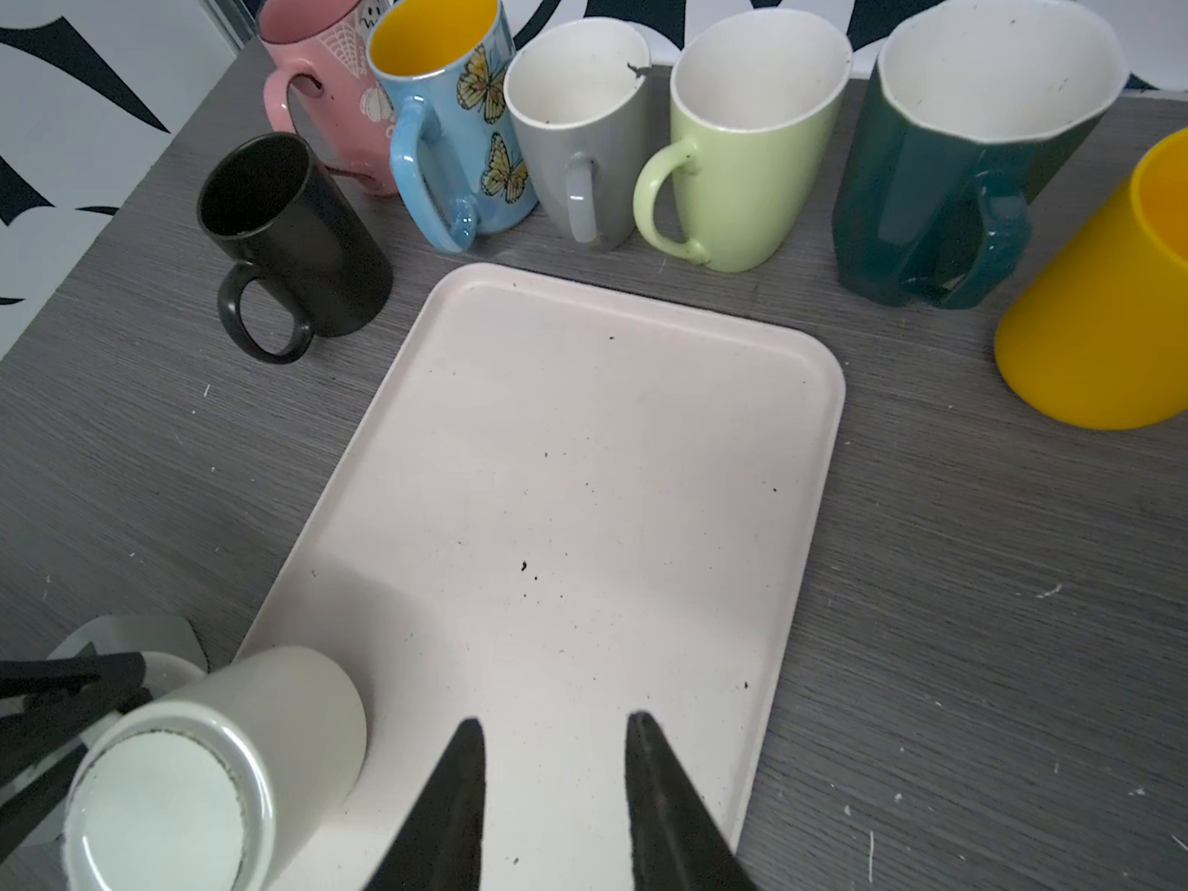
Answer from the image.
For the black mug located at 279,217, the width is 3.7 in.
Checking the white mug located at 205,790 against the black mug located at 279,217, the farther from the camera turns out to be the black mug.
